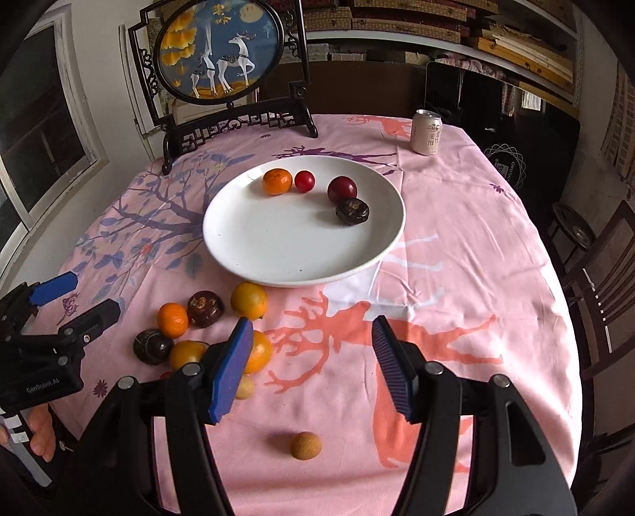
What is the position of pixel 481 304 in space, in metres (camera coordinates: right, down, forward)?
(0.184, 0.049, 0.220)

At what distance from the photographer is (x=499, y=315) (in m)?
0.21

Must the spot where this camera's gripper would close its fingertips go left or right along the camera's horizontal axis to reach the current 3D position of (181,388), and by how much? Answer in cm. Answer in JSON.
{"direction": "left", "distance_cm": 4.3}

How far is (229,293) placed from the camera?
0.26 m

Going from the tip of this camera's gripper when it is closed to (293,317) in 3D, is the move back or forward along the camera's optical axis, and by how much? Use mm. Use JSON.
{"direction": "forward", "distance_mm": 108}

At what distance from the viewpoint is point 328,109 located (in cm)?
106.3

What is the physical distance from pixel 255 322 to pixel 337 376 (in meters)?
0.10

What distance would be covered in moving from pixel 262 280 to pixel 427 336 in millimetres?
164

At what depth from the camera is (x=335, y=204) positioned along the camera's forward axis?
0.33 meters

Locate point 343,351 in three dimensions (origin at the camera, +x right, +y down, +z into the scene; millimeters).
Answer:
(27, 84, 210)

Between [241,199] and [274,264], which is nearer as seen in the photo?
[274,264]

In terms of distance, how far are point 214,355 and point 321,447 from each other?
129mm

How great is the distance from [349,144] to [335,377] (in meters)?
0.46

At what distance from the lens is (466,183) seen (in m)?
0.35

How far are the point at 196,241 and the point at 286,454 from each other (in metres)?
0.29

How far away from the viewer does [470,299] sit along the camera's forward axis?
8.92 inches

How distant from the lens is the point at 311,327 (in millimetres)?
229

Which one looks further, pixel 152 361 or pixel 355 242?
pixel 355 242

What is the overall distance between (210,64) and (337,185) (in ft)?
1.47

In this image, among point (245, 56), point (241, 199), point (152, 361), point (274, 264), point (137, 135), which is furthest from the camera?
point (137, 135)

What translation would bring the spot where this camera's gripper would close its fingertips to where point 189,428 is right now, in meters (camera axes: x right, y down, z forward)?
(-0.035, 0.009, -0.082)

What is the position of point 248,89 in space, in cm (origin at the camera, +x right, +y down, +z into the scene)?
(-15.8, -40.9, 46.8)

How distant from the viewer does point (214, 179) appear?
428 mm

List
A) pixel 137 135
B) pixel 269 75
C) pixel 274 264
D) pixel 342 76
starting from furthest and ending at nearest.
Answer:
pixel 137 135
pixel 342 76
pixel 269 75
pixel 274 264

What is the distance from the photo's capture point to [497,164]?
0.93 m

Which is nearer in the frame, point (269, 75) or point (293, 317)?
point (293, 317)

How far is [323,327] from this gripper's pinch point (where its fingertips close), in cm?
10.3
